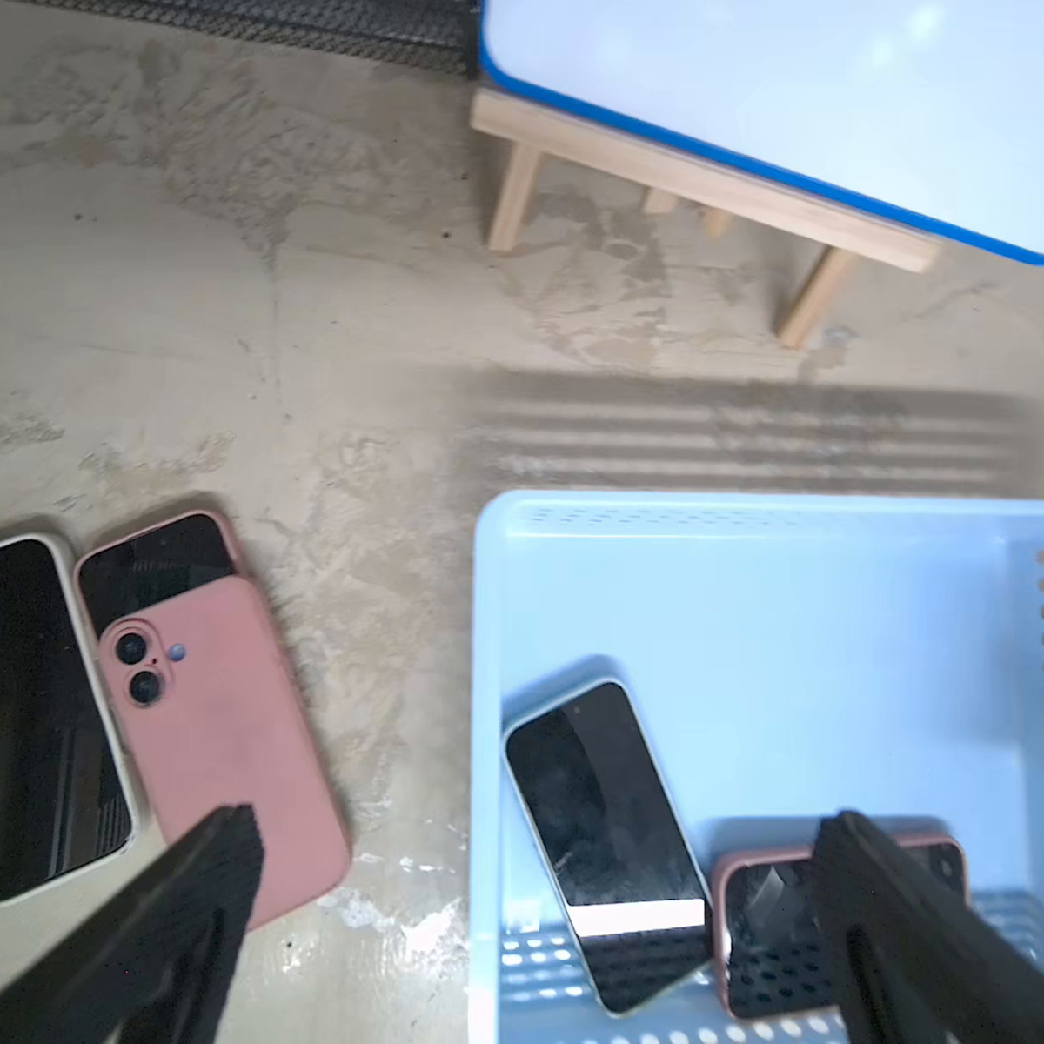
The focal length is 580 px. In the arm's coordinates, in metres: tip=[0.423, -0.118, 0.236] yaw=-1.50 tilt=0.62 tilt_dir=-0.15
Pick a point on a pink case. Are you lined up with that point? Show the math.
Pink case: at (763, 905)
Where the gripper would land, going straight down: (489, 693)
Offset right in the image: about 0.147 m
Offset up in the image: about -0.114 m
Image right, in the arm's axes = (cos(yaw), sin(yaw)) = (cos(-1.50), sin(-1.50)) = (0.071, -0.997)
Image up, in the arm's axes = (-sin(yaw), cos(yaw)) = (0.997, 0.071)
Move = offset right * image right + offset up * image up = 0.147 * (0.071, -0.997) + (-0.114) * (0.997, 0.071) = (-0.103, -0.155) m
Goal = tip + move = (0.423, -0.118) + (-0.103, -0.155) = (0.320, -0.273) m
Distance to move = sqrt((-0.103)^2 + (-0.155)^2) = 0.186 m
Lined up (within 0.02 m)? 0.186 >= 0.02, so no
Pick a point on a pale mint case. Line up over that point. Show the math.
Pale mint case: at (599, 813)
Where the gripper would land, going straight down: (489, 693)
Offset right in the image: about 0.061 m
Offset up in the image: about -0.068 m
Image right, in the arm's axes = (cos(yaw), sin(yaw)) = (cos(-1.50), sin(-1.50)) = (0.071, -0.997)
Image up, in the arm's axes = (-sin(yaw), cos(yaw)) = (0.997, 0.071)
Move = offset right * image right + offset up * image up = 0.061 * (0.071, -0.997) + (-0.068) * (0.997, 0.071) = (-0.063, -0.066) m
Goal = tip + move = (0.423, -0.118) + (-0.063, -0.066) = (0.360, -0.184) m
Distance to move = sqrt((-0.063)^2 + (-0.066)^2) = 0.091 m
Lined up before moving (within 0.02 m)? 0.091 >= 0.02, so no
